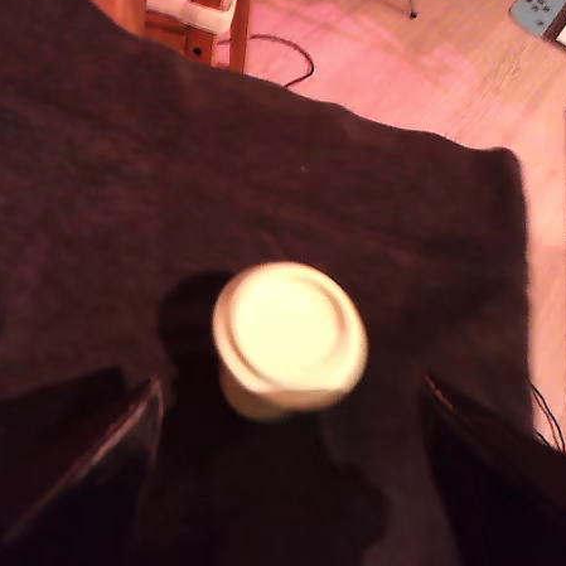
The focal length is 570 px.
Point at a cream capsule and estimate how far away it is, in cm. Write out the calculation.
Position in the image: (290, 338)
Edges: (272, 263), (304, 412)
Apparent span = sqrt((304 - 272)**2 + (412 - 263)**2) = 152 px
True span ~ 3.7 cm
Depth = focal length * true span / apparent span = 570 * 3.7 / 152 = 13.9 cm
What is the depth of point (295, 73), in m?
1.362
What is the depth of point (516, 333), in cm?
17.7
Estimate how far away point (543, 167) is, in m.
1.368
